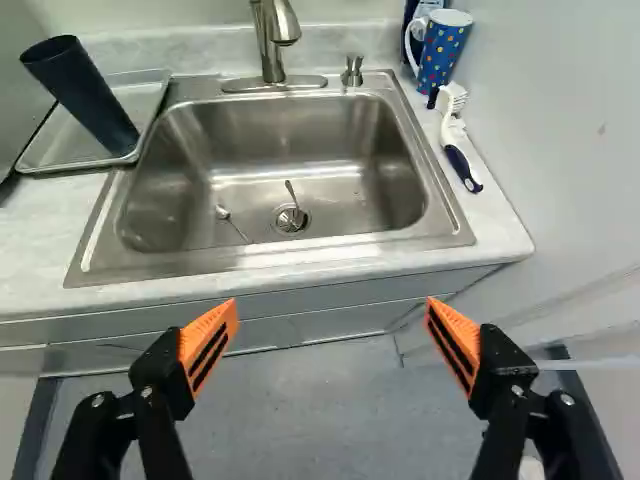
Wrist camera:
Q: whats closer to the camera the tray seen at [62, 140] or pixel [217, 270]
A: Pixel [217, 270] is nearer.
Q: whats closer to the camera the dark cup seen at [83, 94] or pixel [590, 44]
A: Pixel [590, 44] is nearer.
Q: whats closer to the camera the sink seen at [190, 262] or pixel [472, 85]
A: The sink seen at [190, 262] is nearer.
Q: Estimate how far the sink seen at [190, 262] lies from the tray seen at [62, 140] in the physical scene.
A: Somewhere around 41.9 centimeters.
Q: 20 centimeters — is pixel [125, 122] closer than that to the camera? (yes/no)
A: no
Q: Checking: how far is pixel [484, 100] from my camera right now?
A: It's roughly 45.8 centimeters from the lens.
